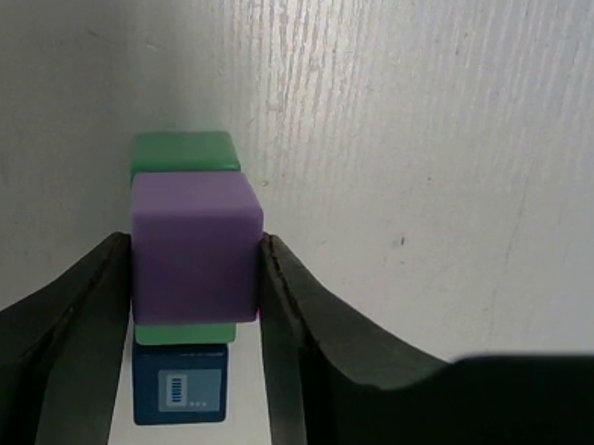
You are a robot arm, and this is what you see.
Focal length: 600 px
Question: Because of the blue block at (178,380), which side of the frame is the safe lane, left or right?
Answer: right

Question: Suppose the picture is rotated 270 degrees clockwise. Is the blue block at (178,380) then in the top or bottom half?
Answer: bottom

